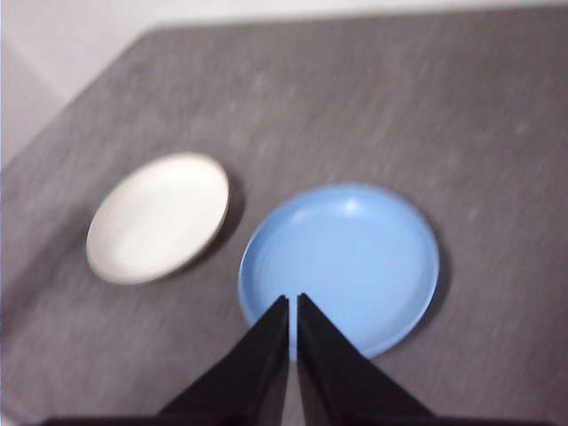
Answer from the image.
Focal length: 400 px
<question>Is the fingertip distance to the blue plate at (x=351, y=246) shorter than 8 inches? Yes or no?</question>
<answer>no</answer>
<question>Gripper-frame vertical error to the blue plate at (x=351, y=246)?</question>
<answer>4.6 inches down</answer>
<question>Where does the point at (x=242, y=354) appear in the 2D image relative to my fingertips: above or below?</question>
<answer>below</answer>
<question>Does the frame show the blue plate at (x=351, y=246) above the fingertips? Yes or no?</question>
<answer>yes</answer>
